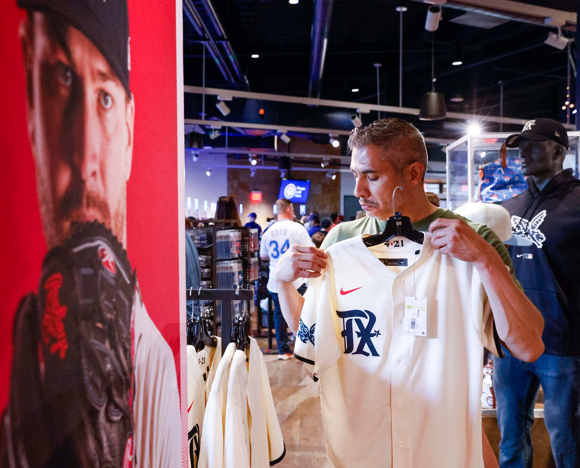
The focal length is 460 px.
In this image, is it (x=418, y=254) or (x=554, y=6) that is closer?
(x=418, y=254)

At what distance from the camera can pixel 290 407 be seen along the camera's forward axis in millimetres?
4421

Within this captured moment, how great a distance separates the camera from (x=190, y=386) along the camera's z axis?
1.48 meters

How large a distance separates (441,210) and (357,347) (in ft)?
1.93

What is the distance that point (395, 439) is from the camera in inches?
57.7

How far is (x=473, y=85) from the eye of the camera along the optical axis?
35.9ft

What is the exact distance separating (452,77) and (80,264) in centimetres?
1195

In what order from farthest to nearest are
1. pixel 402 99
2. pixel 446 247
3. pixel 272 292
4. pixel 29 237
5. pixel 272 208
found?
pixel 272 208
pixel 402 99
pixel 272 292
pixel 446 247
pixel 29 237

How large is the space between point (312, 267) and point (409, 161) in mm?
493

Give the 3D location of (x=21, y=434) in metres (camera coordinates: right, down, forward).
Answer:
(-0.30, 0.23, 0.52)

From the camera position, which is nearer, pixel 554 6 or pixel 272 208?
pixel 554 6

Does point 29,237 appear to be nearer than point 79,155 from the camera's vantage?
Yes

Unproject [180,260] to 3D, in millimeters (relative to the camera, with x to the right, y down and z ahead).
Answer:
(-290, 69, 1221)

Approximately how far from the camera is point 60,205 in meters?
0.61

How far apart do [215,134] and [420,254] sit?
10.1 m

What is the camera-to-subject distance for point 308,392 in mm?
4813

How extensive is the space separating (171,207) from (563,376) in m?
2.14

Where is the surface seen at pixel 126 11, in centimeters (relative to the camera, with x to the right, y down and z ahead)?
(-30, -41, 84)

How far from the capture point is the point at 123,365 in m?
0.82

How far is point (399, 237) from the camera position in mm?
1588

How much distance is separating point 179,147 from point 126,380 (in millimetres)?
635

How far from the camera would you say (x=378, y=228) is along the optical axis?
174 cm

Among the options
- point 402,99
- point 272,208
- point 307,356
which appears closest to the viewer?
point 307,356
